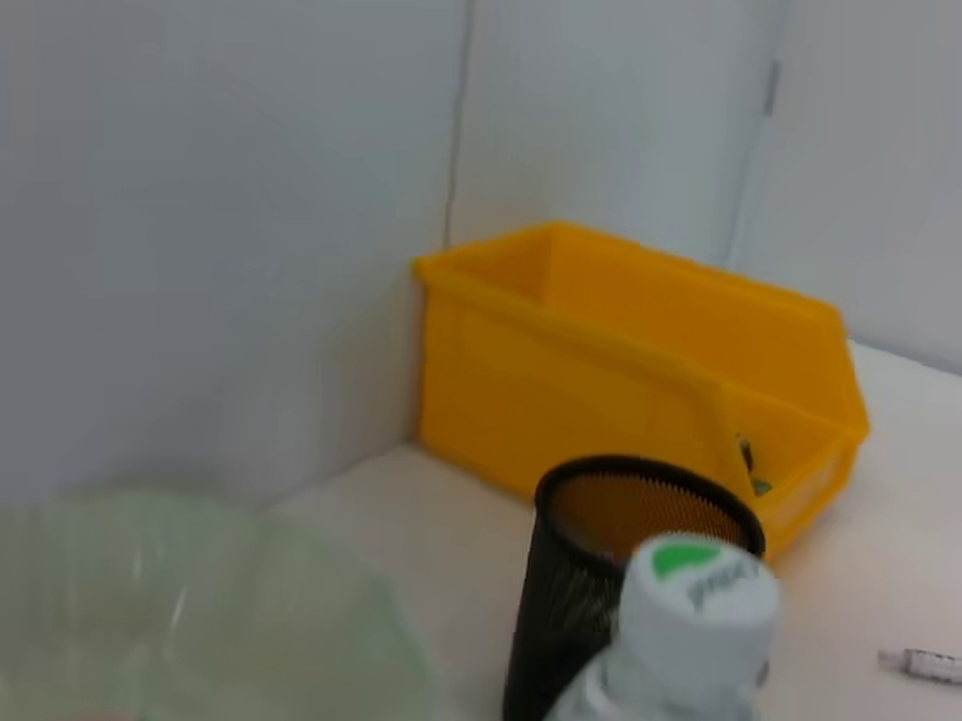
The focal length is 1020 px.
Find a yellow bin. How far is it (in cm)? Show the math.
Location: (577, 341)
Endpoints: (424, 332), (867, 433)
Apparent size = √((867 − 424)² + (433 − 332)²) = 454 px
Physical size ≈ 24.3 cm
Distance from the camera = focal length × physical size / apparent size = 1020 × 24.3 / 454 = 54.6 cm
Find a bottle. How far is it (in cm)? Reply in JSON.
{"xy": [684, 663], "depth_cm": 21.4}
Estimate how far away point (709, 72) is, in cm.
75.5
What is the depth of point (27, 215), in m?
0.378
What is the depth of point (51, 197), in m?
0.382
